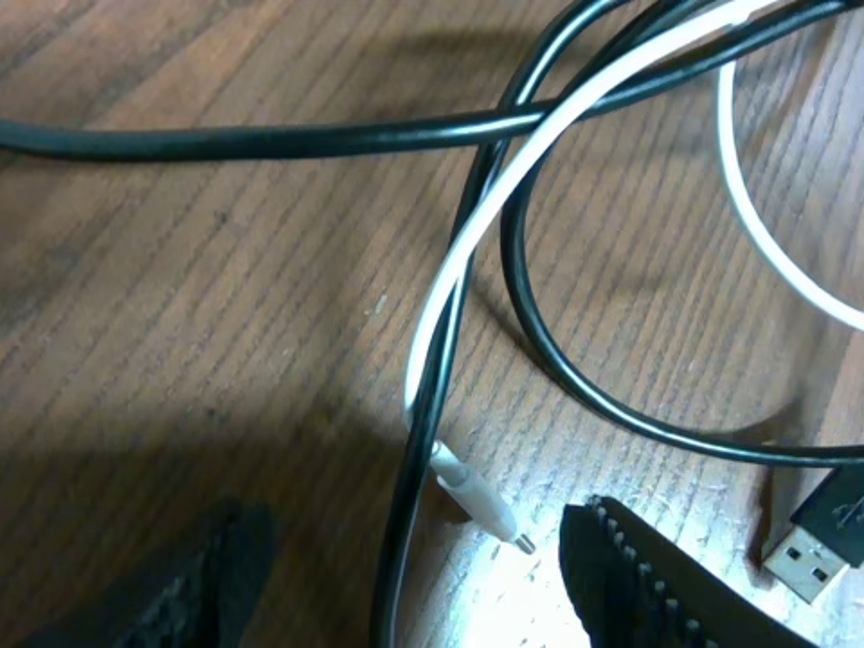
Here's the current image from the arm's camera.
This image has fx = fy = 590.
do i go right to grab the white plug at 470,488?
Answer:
Yes
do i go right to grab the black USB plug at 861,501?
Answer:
Yes
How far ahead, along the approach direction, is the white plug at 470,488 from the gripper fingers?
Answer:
1.5 cm
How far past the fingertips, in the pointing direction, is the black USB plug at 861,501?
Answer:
2.5 cm
